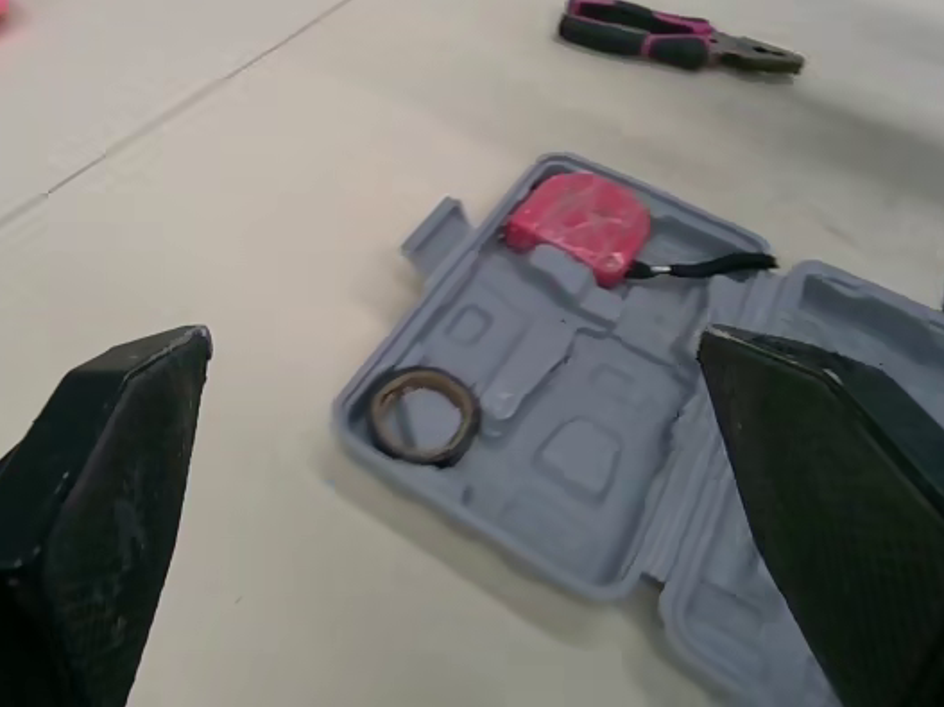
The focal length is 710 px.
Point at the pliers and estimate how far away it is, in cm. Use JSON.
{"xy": [670, 34], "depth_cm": 45.0}
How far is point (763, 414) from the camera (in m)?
0.086
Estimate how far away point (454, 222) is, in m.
0.314
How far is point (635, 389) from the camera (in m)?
0.288
